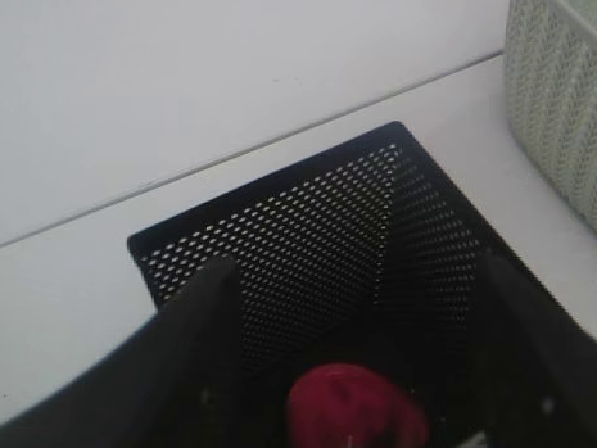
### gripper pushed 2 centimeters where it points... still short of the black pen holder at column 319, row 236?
yes

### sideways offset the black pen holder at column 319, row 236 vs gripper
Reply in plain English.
Taken left-right from the claw, the black pen holder at column 319, row 236 is located 1.0 centimeters to the left.

